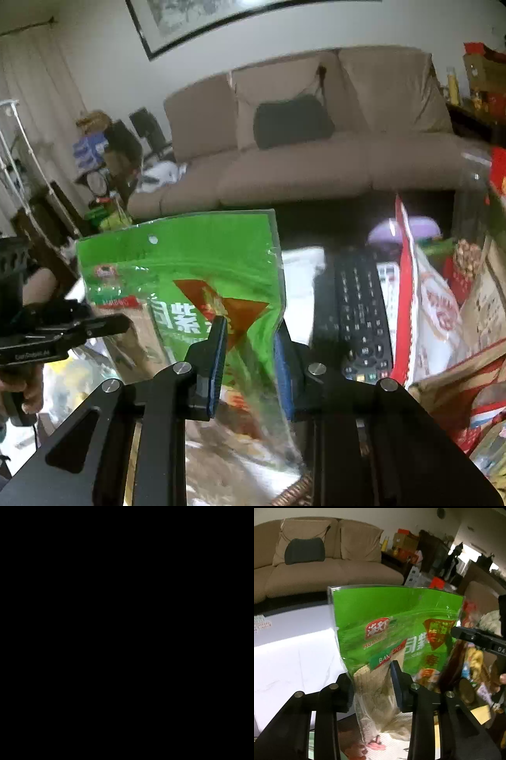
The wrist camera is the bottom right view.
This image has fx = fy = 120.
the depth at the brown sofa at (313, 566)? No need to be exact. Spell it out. seventy-three centimetres
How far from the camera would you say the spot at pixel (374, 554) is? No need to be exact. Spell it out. one hundred twenty centimetres
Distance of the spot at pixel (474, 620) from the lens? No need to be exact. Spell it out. thirty-nine centimetres
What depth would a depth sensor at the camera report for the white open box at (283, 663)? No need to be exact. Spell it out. twenty-four centimetres
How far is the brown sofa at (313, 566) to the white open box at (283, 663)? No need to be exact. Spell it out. eighty-three centimetres
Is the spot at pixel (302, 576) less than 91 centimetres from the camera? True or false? true
